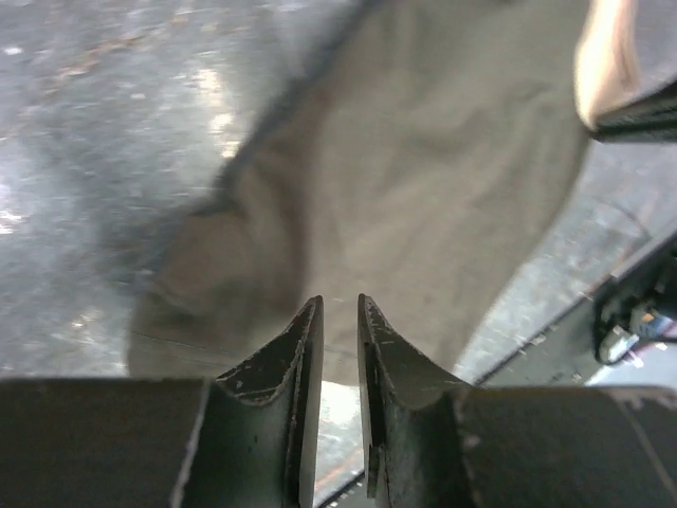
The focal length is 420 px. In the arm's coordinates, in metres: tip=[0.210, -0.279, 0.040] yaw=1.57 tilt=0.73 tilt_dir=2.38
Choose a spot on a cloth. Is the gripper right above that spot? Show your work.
Cloth: at (419, 166)
Going straight down, the gripper lands at: (299, 275)
Offset right in the picture ≈ 0.062 m
Offset up in the picture ≈ 0.040 m
Picture right, in the arm's axes = (cos(yaw), sin(yaw)) = (cos(1.57), sin(1.57)) = (0.001, 1.000)
Picture up, in the arm's axes = (-sin(yaw), cos(yaw)) = (-1.000, 0.001)
Move = offset right * picture right + offset up * picture up = 0.062 * (0.001, 1.000) + 0.040 * (-1.000, 0.001) = (-0.040, 0.062) m
New position = tip + move = (0.210, -0.279) + (-0.040, 0.062) = (0.170, -0.217) m
Distance to move = sqrt((-0.040)^2 + 0.062^2) = 0.074 m
Lined up (within 0.02 m)? 0.074 >= 0.02, so no
